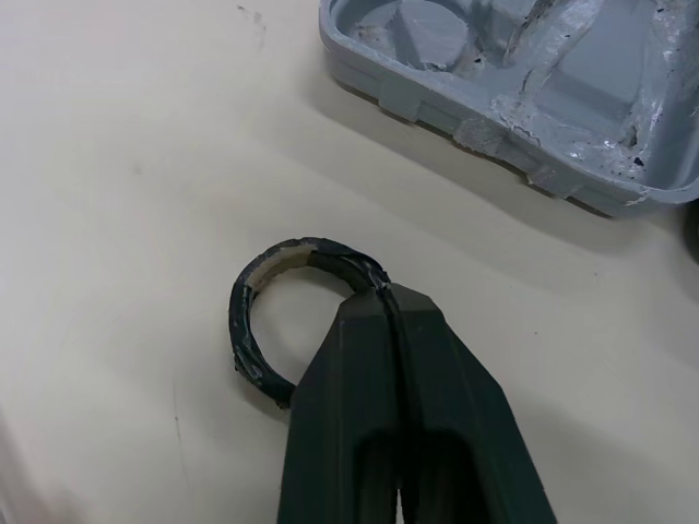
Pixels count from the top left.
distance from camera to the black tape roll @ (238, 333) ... 9.8 centimeters
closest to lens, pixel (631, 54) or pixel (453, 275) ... pixel (453, 275)
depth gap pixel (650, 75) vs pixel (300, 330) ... 3.2 centimeters
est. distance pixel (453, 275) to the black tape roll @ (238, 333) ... 6.2 centimeters
